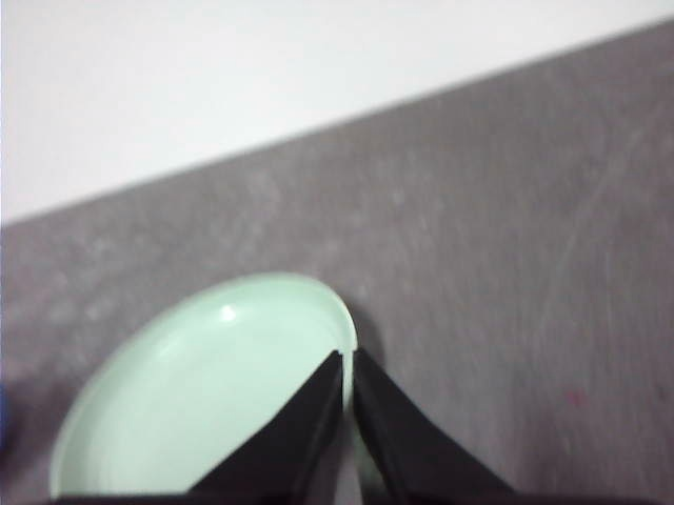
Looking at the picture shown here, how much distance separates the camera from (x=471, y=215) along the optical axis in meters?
0.40

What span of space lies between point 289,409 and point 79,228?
0.74 meters

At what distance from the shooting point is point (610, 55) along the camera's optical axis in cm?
58.4

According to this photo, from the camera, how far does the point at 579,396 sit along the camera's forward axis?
0.781 feet

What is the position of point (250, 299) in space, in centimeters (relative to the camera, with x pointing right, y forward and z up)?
(-7.7, 38.1, -3.9)

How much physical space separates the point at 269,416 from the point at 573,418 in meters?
0.17

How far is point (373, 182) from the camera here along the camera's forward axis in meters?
0.52

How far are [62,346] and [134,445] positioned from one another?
195 mm

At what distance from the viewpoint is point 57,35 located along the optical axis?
66.7cm

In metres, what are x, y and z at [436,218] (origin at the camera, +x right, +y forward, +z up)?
(0.080, 0.414, 0.029)

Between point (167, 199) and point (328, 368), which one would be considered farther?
point (167, 199)

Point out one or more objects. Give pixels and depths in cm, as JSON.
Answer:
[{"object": "green plate", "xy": [201, 395], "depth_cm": 32.7}]

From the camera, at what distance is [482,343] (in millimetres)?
285

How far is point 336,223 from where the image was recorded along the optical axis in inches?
18.41

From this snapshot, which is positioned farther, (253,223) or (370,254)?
(253,223)

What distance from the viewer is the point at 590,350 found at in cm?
25.7

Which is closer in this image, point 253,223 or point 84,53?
point 253,223

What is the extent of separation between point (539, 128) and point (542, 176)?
10.1 cm
